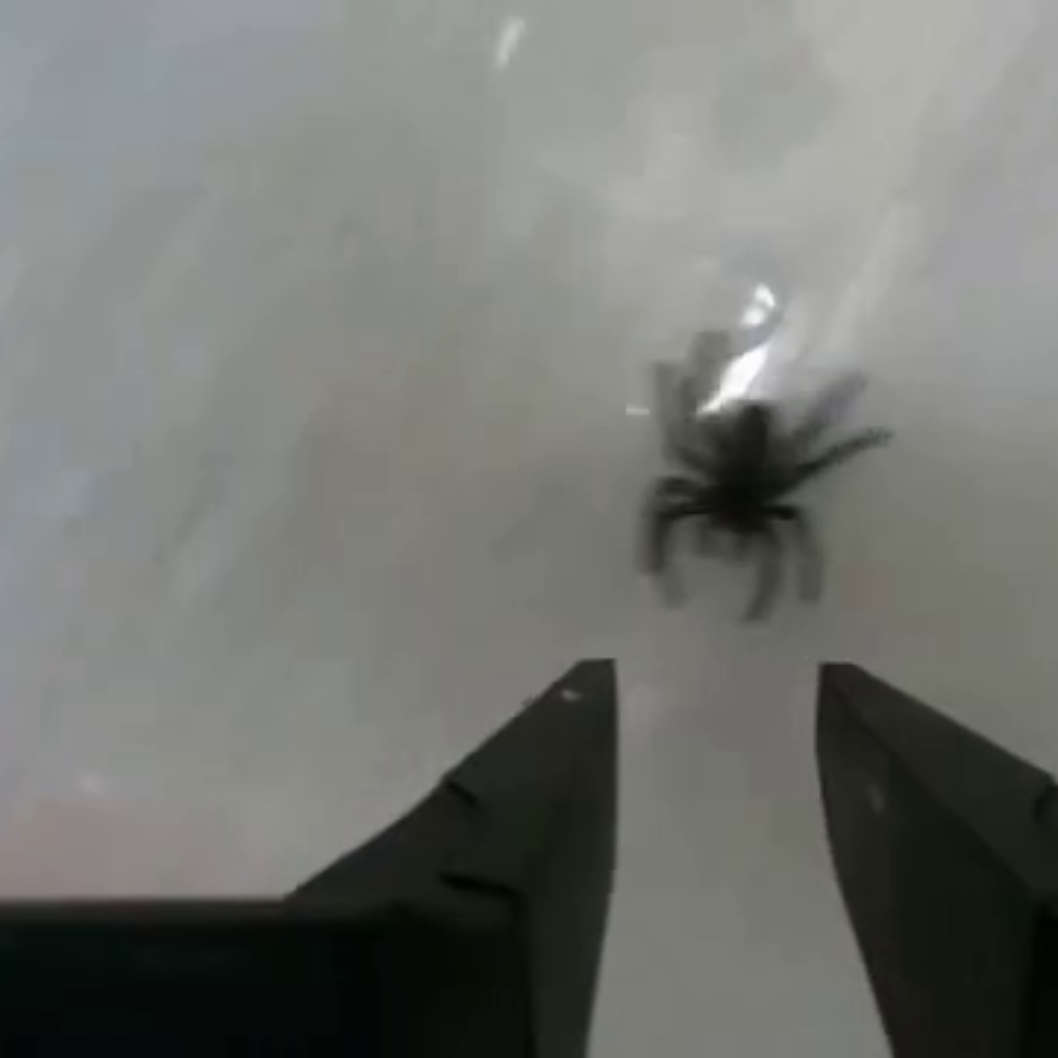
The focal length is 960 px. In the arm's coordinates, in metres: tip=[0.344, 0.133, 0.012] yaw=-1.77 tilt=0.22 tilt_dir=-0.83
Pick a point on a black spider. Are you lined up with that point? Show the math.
Black spider: at (733, 489)
Going straight down, the gripper lands at: (693, 658)
Gap right in the picture ≈ 0.005 m
Gap up in the picture ≈ 0.022 m
Picture right, in the arm's axes = (cos(yaw), sin(yaw)) = (cos(-1.77), sin(-1.77)) = (-0.198, -0.980)
Picture up, in the arm's axes = (-sin(yaw), cos(yaw)) = (0.980, -0.198)
Move = gap right · picture right + gap up · picture up = 0.005 · (-0.198, -0.980) + 0.022 · (0.980, -0.198) = (0.021, -0.009) m
Goal = tip + move = (0.344, 0.133) + (0.021, -0.009) = (0.365, 0.124) m
Length of the move = √(0.021² + (-0.009)²) = 0.023 m
Lined up (within 0.02 m)? 0.023 ≥ 0.02, so no
